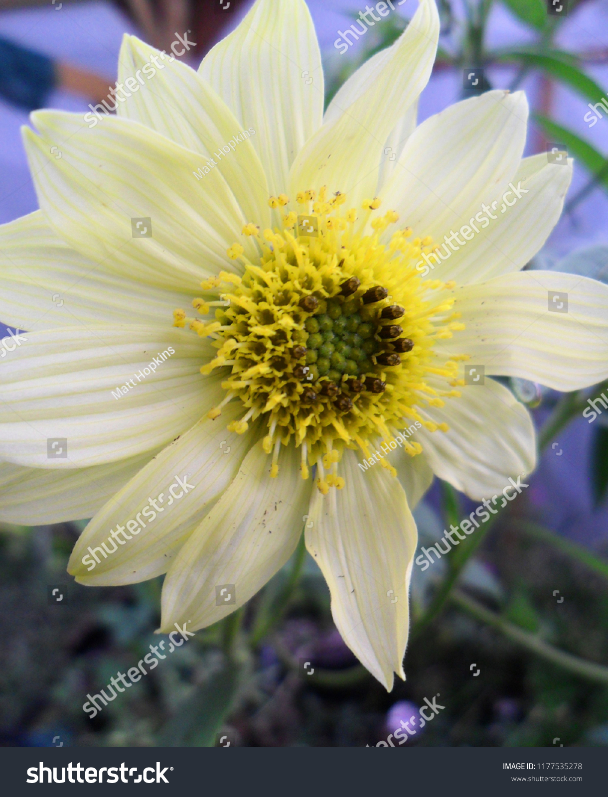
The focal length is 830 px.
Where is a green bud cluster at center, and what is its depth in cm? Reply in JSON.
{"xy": [341, 340], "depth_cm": 8.4}
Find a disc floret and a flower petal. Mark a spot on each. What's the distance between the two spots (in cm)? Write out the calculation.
Disc floret: pixel (328, 333), depth ≈ 8.4 cm
Flower petal: pixel (366, 564), depth ≈ 8.5 cm
Difference in the image plane ≈ 2.4 cm
Depth difference = 8.5 - 8.4 = 0.1 cm
Distance = √(difference in the image plane² + depth difference²) = √(2.4² + 0.1²) = 2.4 cm
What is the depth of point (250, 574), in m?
0.08
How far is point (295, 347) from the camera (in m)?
0.08
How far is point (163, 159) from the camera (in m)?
0.07
